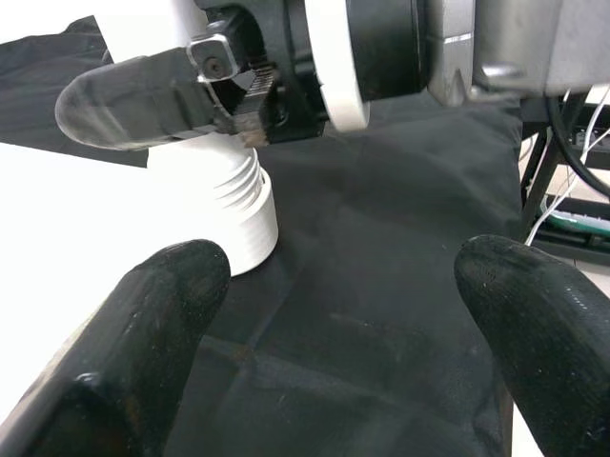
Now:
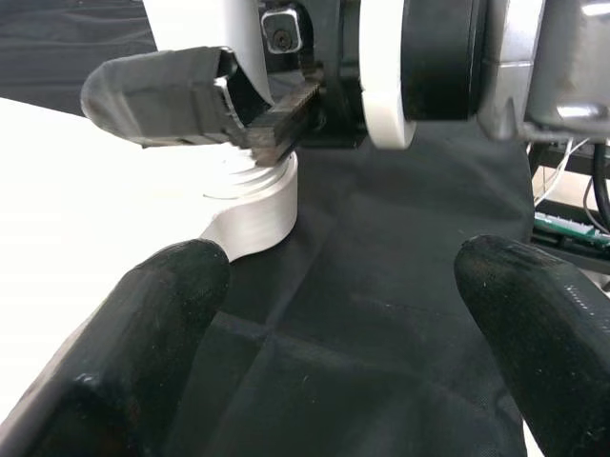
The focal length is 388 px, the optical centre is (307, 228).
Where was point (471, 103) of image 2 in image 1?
moved
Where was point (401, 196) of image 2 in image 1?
[386, 212]
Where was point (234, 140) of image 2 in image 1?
moved
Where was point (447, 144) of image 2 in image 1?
[434, 156]
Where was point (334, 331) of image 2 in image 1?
[312, 351]
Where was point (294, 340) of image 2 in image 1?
[274, 361]
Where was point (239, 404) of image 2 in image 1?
[219, 425]
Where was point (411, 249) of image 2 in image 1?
[392, 266]
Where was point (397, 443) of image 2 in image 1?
out of view
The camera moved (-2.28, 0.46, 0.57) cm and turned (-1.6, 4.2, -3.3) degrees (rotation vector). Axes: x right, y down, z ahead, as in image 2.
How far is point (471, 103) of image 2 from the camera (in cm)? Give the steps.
Same point in image 1: it moved, so can't triangulate
Depth by eye ~ 9.7 cm
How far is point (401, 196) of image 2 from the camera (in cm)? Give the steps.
Same point in image 1: (386, 212)
Lens distortion: small
Without the rotation = (386, 212) rotated by (1.6, -4.2, 3.3) degrees = (358, 205)
Shift in x = 358 - 401 = -43 px
Pixels from centre = 358 - 307 = 51 px
Depth = (focal length * move right - pixels from centre * move ahead) / shift = (388 * (-2.28) - 51 * 0.57) / (-43) = (-884.64 - 29.07) / (-43) = -913.71 / (-43) = 21.2 cm
